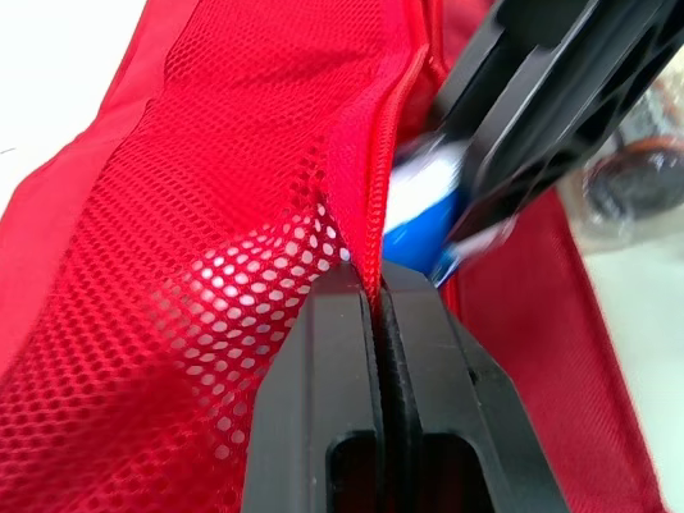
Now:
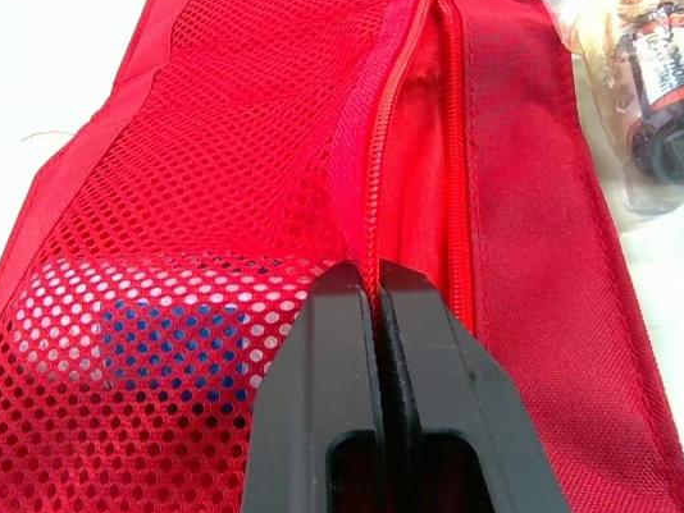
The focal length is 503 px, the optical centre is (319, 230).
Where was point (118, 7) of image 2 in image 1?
[121, 12]
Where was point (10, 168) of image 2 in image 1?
[15, 160]
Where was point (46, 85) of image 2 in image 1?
[50, 82]
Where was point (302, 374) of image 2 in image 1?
on the gripper
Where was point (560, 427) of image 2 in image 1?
hidden
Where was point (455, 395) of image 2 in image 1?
on the gripper
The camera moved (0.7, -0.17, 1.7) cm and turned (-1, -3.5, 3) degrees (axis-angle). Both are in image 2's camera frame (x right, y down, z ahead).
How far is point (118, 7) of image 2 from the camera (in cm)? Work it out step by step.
Match in image 1: (121, 12)
Lens distortion: small
Corrected for the turn = (121, 12) rotated by (1, 3.5, -3) degrees = (143, 16)
Shift in x = 143 - 118 = 25 px
Pixels from centre = 143 - 319 = -176 px
Depth = (focal length · move right - pixels from centre · move ahead) / shift = (503 · 0.7 - (-176) · 1.7) / 25 = (352.1 - (-299.2)) / 25 = 651.3 / 25 = 26.1 cm
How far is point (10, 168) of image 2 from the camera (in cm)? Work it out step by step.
Match in image 1: (15, 160)
Lens distortion: small
Corrected for the turn = (15, 160) rotated by (1, 3.5, -3) degrees = (52, 168)
Shift in x = 52 - 10 = 42 px
Pixels from centre = 52 - 319 = -267 px
Depth = (focal length · move right - pixels from centre · move ahead) / shift = (503 · 0.7 - (-267) · 1.7) / 42 = (352.1 - (-453.9)) / 42 = 806 / 42 = 19.2 cm
